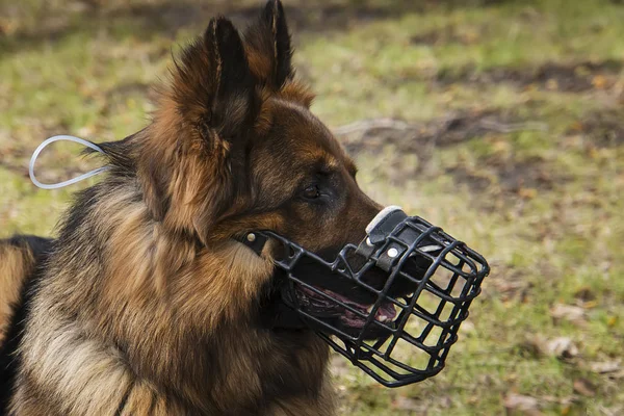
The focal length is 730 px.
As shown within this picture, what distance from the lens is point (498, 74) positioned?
31.6ft

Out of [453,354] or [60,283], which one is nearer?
[60,283]

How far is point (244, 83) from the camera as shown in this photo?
2.61 metres

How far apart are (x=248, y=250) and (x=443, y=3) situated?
10664mm

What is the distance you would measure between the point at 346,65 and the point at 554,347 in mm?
6440

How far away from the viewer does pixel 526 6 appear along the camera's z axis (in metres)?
12.2

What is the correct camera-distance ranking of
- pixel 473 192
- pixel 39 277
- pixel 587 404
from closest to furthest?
pixel 39 277 < pixel 587 404 < pixel 473 192

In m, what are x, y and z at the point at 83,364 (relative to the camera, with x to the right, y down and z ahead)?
(-0.89, 0.61, 2.86)

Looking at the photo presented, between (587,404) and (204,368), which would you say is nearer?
(204,368)

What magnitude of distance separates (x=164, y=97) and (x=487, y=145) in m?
5.44

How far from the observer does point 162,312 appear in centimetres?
267

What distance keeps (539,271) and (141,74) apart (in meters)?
6.38

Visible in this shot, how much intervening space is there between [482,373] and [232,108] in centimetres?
260

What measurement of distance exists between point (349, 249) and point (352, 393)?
1.79 meters

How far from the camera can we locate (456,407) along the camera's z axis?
13.5 feet

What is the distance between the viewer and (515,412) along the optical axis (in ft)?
13.2

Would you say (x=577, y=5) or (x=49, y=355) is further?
(x=577, y=5)

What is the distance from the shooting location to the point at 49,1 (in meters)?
12.3

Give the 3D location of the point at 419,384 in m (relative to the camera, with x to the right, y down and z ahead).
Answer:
(0.64, 1.05, 4.34)

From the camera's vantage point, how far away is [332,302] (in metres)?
2.80

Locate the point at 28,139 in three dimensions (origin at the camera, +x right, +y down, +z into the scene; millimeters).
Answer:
(-3022, -726, 7773)

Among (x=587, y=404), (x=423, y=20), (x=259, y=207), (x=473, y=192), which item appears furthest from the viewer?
(x=423, y=20)

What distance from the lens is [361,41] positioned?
36.3ft
